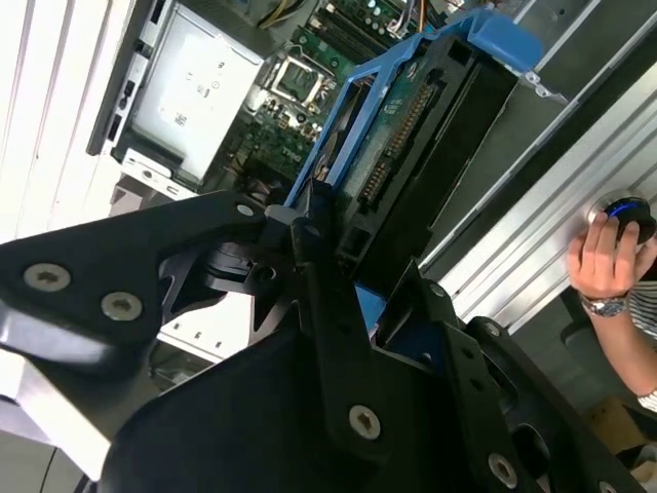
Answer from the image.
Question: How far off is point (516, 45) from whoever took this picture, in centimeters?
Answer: 9.9 centimeters

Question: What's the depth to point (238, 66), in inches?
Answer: 13.4 inches

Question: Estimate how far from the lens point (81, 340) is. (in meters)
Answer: 0.061 meters

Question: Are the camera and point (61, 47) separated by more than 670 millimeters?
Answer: No

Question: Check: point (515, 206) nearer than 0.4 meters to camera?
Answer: No

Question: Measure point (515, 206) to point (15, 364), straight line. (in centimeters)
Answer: 60.7 centimeters

